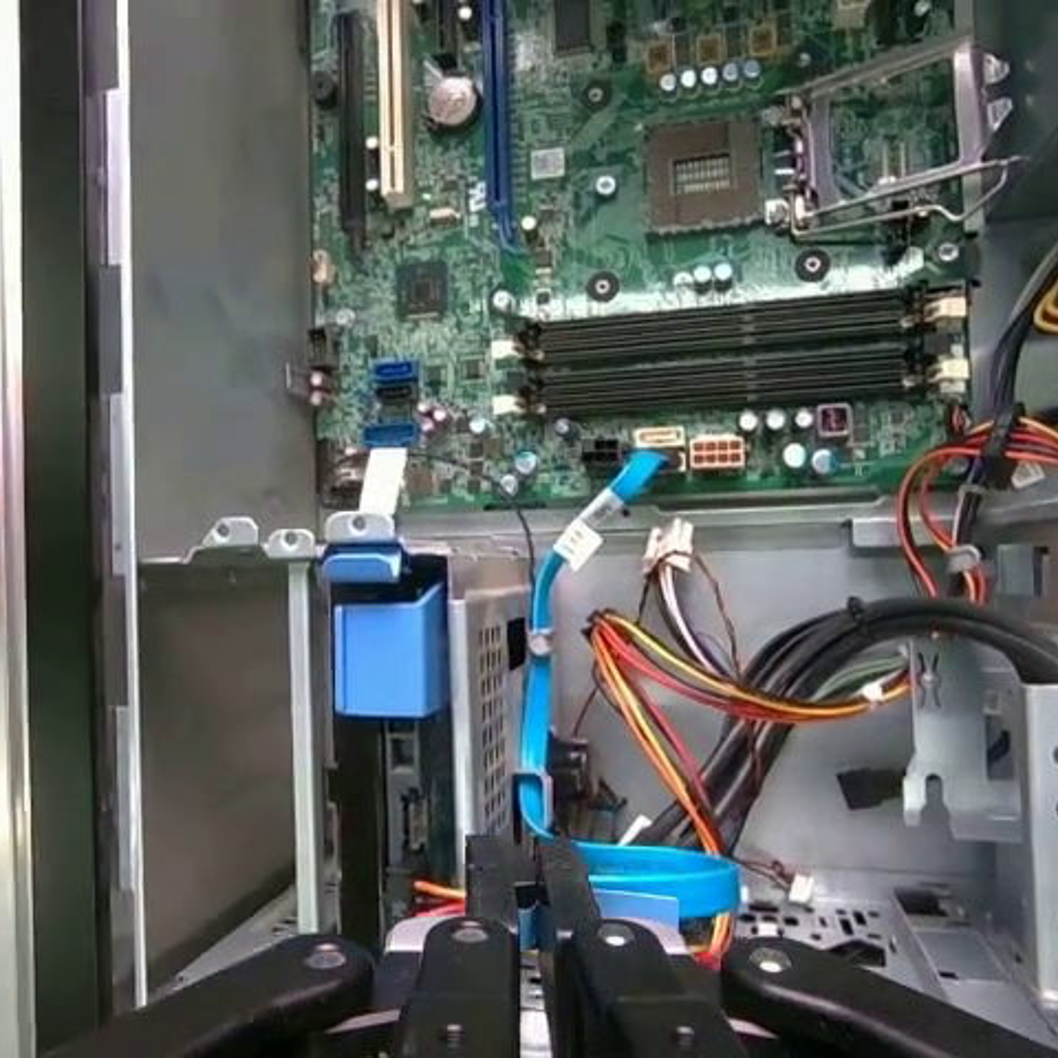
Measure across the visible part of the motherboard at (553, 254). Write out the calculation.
Physical size ~ 24.9 cm
Edge pixels: (314, 254), (975, 254)
Size in the image = 975 - 314 = 661 px
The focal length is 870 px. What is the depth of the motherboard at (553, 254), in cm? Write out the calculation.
Depth = focal length * physical size / size in the image = 870 * 24.9 / 661 = 32.8 cm
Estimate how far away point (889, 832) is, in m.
0.318
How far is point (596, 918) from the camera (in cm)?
12.3
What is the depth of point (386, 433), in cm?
35.2
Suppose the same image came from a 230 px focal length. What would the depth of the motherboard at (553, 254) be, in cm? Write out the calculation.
Depth = focal length * physical size / size in the image = 230 * 24.9 / 661 = 8.7 cm
